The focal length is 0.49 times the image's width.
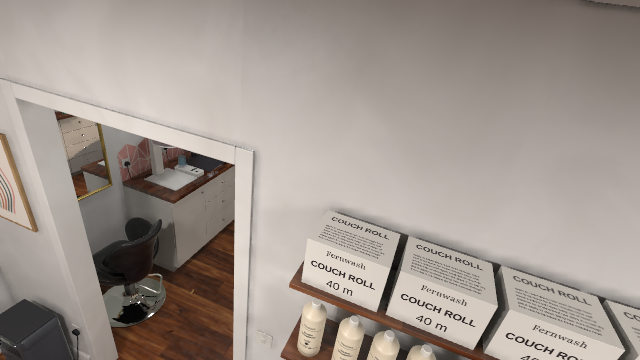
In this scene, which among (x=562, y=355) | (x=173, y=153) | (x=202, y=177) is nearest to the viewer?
(x=562, y=355)

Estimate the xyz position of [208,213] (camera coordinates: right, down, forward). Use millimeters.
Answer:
(-1218, 366, 3510)

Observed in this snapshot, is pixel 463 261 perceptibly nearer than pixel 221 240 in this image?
Yes

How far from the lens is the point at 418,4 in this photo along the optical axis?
761 millimetres

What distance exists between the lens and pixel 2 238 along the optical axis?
206.7cm

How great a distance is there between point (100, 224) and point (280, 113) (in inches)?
109.05

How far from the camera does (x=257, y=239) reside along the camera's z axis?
1.264m

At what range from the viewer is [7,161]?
5.364 ft

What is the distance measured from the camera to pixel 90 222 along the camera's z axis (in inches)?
111.69

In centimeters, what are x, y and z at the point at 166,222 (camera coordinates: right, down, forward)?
(-145.3, 40.2, 304.1)

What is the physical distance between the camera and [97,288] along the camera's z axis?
2131mm

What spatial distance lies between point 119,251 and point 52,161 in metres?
0.931

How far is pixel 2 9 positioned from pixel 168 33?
0.796m

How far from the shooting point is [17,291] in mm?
2338

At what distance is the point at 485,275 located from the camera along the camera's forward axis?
873 millimetres

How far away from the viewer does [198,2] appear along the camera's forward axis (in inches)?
37.45

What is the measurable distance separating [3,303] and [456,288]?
10.283 ft

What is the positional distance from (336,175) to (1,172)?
1.864 m

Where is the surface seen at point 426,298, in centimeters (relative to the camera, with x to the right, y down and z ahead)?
(28.1, 31.2, 84.7)

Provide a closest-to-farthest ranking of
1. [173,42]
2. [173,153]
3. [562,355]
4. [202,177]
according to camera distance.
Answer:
[562,355]
[173,42]
[202,177]
[173,153]

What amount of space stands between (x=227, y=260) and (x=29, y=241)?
6.099 ft

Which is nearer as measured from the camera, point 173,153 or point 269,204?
point 269,204

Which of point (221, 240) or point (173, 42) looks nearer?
point (173, 42)
